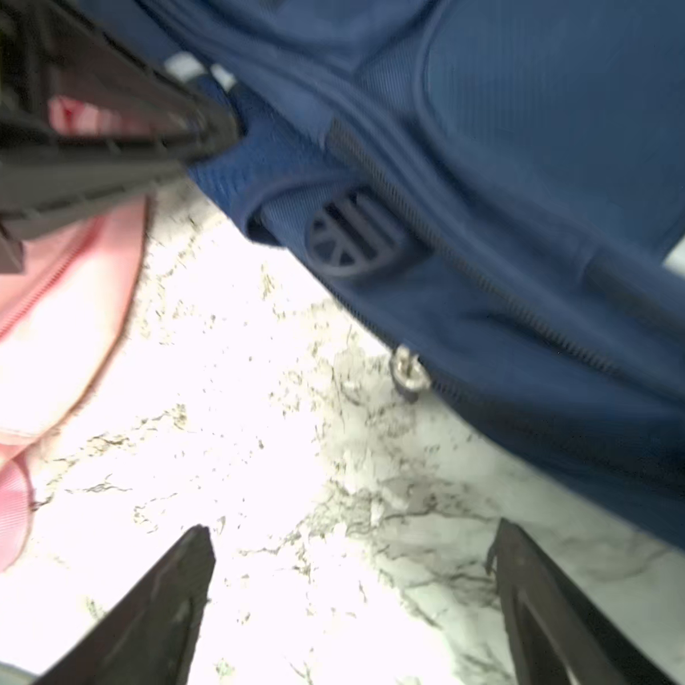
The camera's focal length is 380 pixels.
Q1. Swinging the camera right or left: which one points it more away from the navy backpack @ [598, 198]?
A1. left

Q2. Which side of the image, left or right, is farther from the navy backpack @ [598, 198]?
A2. left

